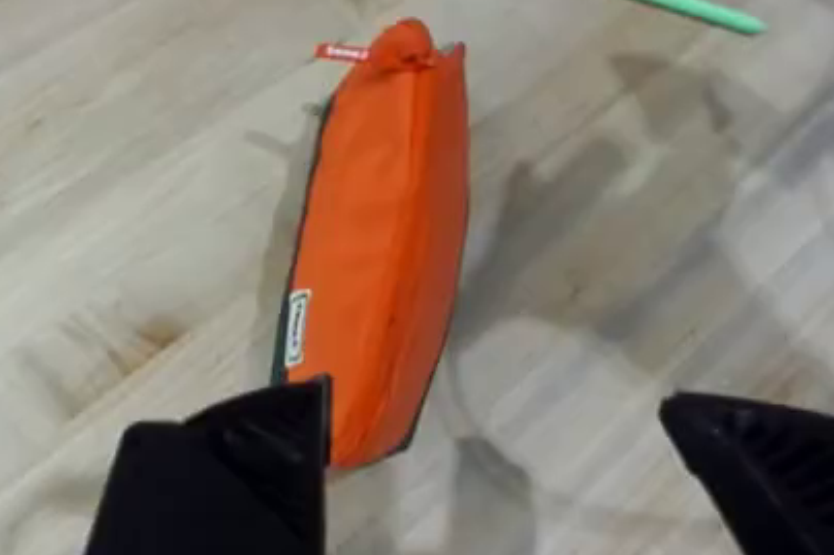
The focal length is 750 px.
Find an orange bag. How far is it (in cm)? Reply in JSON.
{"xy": [372, 283], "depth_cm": 33.5}
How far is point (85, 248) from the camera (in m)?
0.41
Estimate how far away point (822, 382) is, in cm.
45.9
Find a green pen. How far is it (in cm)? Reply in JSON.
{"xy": [717, 13], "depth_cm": 51.1}
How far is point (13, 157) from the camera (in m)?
0.41
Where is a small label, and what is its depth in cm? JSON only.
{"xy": [294, 335], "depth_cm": 36.8}
